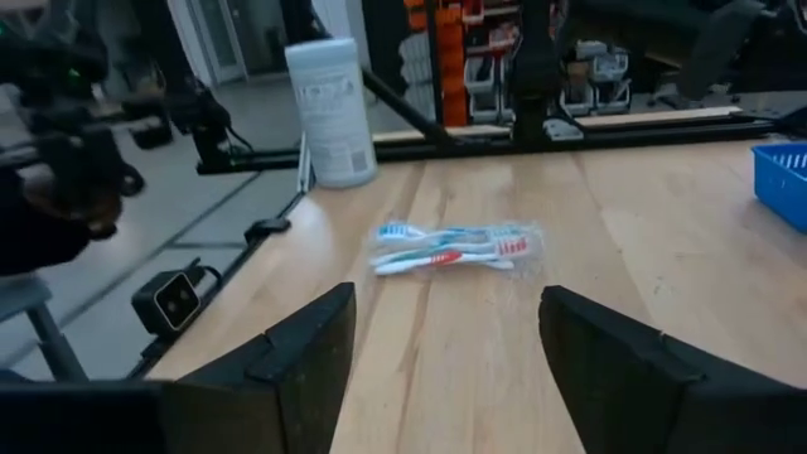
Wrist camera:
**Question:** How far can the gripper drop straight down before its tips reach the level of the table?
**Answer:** About 17.7 centimeters.

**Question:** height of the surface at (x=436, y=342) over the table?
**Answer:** About 0.0 centimeters.

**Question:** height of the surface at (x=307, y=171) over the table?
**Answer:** About 1.7 centimeters.

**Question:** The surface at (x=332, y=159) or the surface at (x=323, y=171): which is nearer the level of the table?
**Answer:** The surface at (x=323, y=171).

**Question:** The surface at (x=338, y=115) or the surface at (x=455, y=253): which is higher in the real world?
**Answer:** The surface at (x=338, y=115).

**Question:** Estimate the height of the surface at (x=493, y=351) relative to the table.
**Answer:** About 0.0 centimeters.

